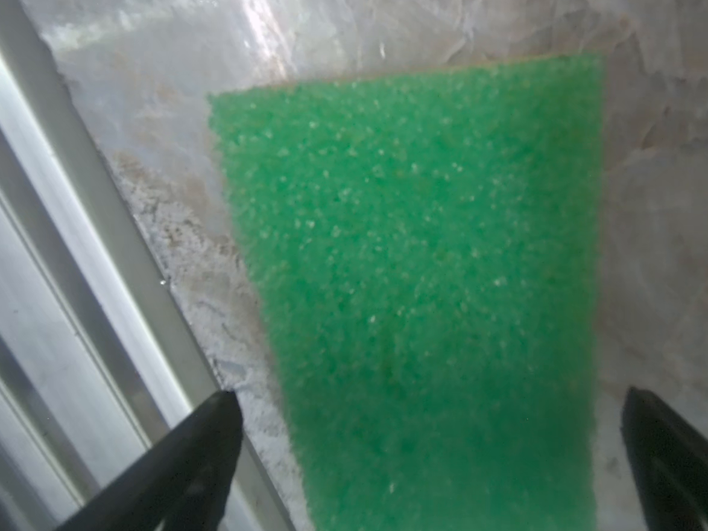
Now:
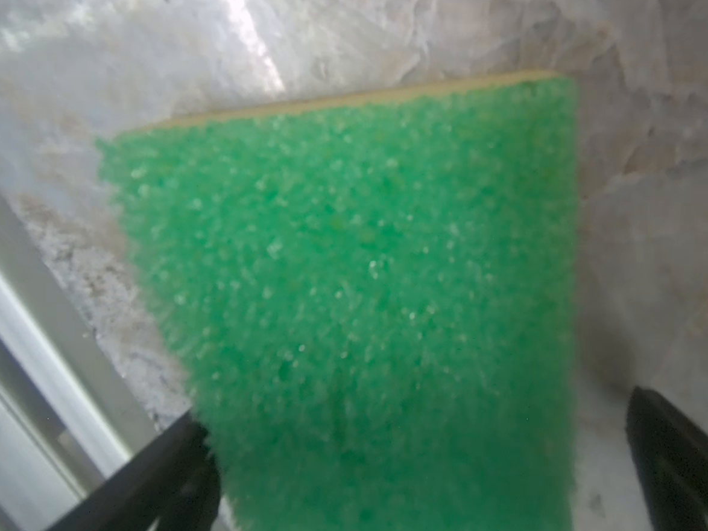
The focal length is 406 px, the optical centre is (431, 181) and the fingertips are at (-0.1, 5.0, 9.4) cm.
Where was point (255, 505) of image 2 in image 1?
[310, 431]
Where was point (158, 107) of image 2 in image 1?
[241, 80]
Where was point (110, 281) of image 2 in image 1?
[186, 233]
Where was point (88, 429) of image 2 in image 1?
[154, 372]
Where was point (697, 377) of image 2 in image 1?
out of view
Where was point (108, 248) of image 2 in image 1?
[188, 203]
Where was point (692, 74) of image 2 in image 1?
[703, 60]
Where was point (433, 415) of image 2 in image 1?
[470, 352]
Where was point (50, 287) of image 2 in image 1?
[135, 237]
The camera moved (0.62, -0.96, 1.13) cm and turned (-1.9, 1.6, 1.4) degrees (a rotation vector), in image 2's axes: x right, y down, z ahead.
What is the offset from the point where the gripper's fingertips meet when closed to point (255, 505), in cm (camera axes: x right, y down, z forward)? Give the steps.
Match in image 1: (310, 431)
Lens distortion: small
Corrected for the turn = (310, 431) rotated by (1.9, -1.6, -1.4) degrees = (306, 418)
Shift in y = 418 - 505 = -87 px
Pixels from centre = 418 - 181 = 237 px
Depth = (focal length · move down - pixels from centre · move ahead) / shift = (406 · (-0.96) - 237 · 1.13) / (-87) = (-389.76 - 267.81) / (-87) = -657.57 / (-87) = 7.6 cm
Right of the camera ≈ -3.3 cm
Down from the camera ≈ 5.7 cm
Offset = (right, down, depth) - fingertips = (-3.3, 5.7, 7.6) - (-0.1, 5.0, 9.4) = (-3.2, 0.7, -1.8) cm
Would the fingertips close on that exact spot? maybe
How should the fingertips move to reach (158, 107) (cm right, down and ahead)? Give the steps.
Match in image 1: (241, 80)
Lens distortion: small
Corrected for the turn = (241, 80) rotated by (1.9, -1.6, -1.4) degrees = (223, 69)
Shift in x = 223 - 158 = 65 px
Pixels from centre = 223 - 431 = -208 px
Depth = (focal length · move right - pixels from centre · move ahead) / shift = (406 · 0.62 - (-208) · 1.13) / 65 = (251.72 - (-235.04)) / 65 = 486.76 / 65 = 7.5 cm
Right of the camera = (x - centre x) · depth / focal length = (158 - 431) · 7.5 / 406 = -5.0 cm
Down from the camera = (y - centre y) · depth / focal length = (107 - 181) · 7.5 / 406 = -1.4 cm
Offset = (right, down, depth) - fingertips = (-5.0, -1.4, 7.5) - (-0.1, 5.0, 9.4) = (-4.9, -6.4, -1.9) cm
Would the fingertips close on that exact spot? no
